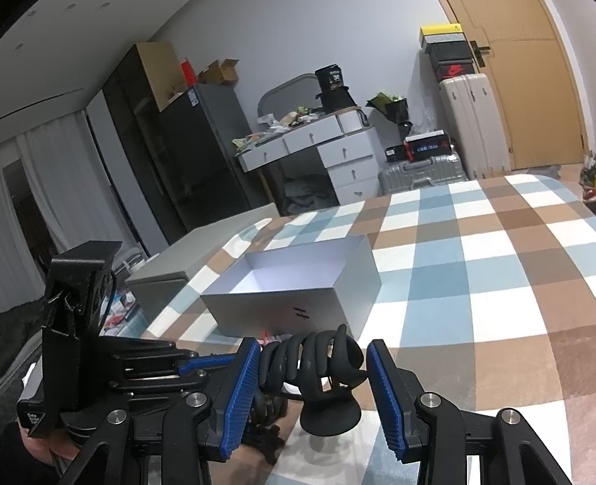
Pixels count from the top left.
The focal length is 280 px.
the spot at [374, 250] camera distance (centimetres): 38.7
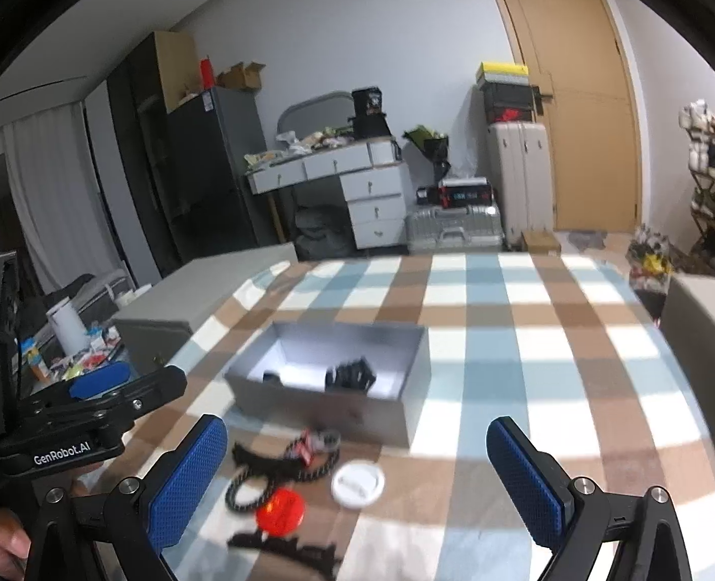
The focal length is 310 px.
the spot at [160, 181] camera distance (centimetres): 210.6
